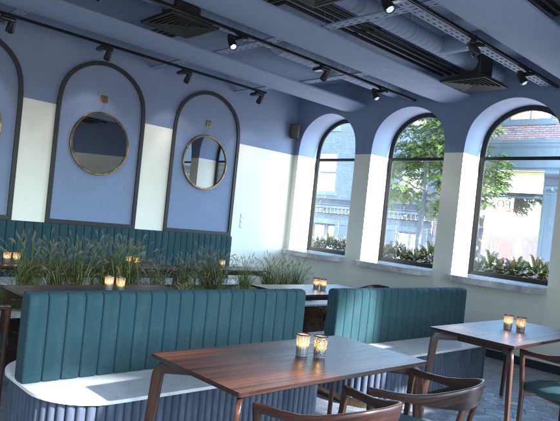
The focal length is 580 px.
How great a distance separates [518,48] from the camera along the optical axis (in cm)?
573

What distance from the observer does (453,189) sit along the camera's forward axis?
26.6 feet

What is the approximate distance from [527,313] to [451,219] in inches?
63.4

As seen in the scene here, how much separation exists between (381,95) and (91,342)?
688 cm

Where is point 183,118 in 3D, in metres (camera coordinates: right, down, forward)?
(-1.47, -1.40, 8.75)

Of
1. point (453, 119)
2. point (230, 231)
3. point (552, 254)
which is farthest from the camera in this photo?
point (230, 231)

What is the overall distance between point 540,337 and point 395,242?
15.1 feet

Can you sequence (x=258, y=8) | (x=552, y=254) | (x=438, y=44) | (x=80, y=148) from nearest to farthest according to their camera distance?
(x=258, y=8), (x=438, y=44), (x=552, y=254), (x=80, y=148)

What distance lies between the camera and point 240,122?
31.3ft

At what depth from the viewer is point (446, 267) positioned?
26.5 ft

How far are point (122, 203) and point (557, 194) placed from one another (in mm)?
5709

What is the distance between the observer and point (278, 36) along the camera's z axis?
607 centimetres

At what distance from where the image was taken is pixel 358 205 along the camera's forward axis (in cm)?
927

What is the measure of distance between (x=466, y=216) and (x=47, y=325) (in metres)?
6.40

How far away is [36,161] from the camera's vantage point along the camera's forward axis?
23.8 ft

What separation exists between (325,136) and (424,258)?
302 centimetres

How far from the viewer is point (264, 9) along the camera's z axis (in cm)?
542

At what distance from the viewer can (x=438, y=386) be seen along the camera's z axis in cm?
534

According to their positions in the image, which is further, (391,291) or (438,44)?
(438,44)

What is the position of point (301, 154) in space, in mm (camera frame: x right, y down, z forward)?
(379, -1004, 10398)

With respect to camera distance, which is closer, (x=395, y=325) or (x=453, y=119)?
(x=395, y=325)

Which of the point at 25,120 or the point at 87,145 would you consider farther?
the point at 87,145

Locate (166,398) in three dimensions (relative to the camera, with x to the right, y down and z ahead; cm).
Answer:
(-65, 108, 327)
